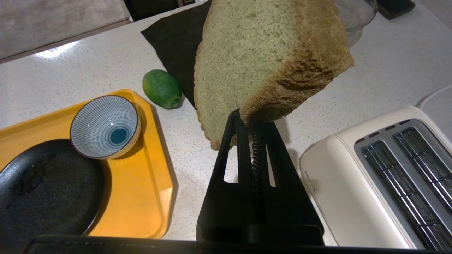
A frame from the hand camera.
Operator: Which side of the lime, right or left from the camera's view, is farther from the toaster for a hand to reach in?
Robot: left
Operator: Suppose the toaster and the lime switched positions. On which side of the toaster would the lime then be, left or right?
Robot: right
Operator: If the robot collected items in top-down order as shown in the photo, which of the toaster or the lime would be collected later?
Robot: the toaster
Operator: Measuring distance in pixels from the image's bottom edge, which of the lime or the toaster is closer?
Robot: the toaster
Operator: Suppose a lens blur is added that grows stronger with distance from the camera. Which of the toaster or the lime would be more blurred?
Robot: the lime
